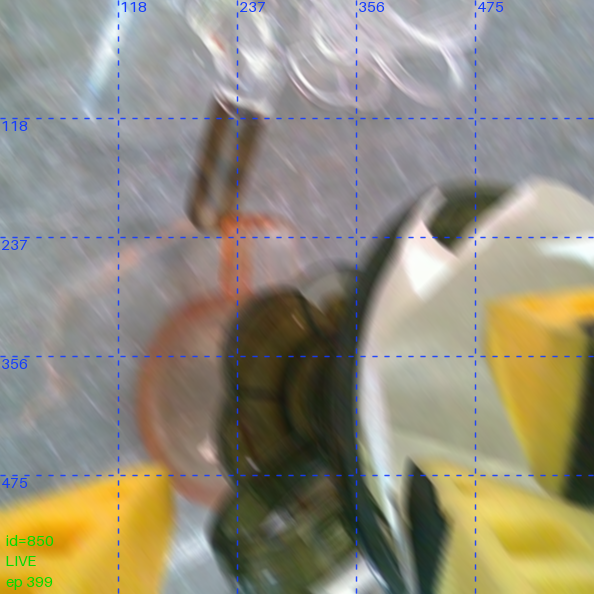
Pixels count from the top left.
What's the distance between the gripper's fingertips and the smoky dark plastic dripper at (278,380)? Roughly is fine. approximately 3 inches
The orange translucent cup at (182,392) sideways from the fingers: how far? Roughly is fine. 2 inches left
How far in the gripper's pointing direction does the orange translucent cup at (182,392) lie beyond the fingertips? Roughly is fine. approximately 5 inches
